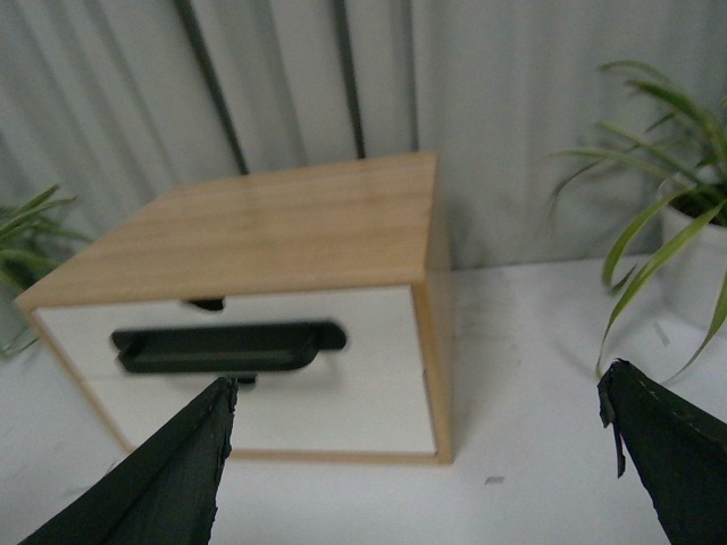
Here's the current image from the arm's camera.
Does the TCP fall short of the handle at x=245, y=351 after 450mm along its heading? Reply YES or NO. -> NO
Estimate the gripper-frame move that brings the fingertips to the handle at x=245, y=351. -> 9.6cm left, 14.4cm down and 18.5cm forward
